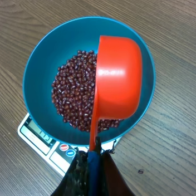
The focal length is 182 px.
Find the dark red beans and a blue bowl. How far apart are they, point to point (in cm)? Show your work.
Dark red beans: at (71, 96), depth ≈ 27.2 cm
Blue bowl: at (34, 66), depth ≈ 25.2 cm
Difference across the image ≈ 6.4 cm
Depth difference = 27.2 − 25.2 = 2.0 cm
Straight-line distance = √(difference across the image² + depth difference²) = √(6.4² + 2.0²) = 6.7 cm
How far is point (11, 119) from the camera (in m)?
0.339
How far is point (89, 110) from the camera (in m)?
0.260
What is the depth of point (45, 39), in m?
0.246
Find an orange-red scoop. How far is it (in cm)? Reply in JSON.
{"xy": [117, 79], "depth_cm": 9.5}
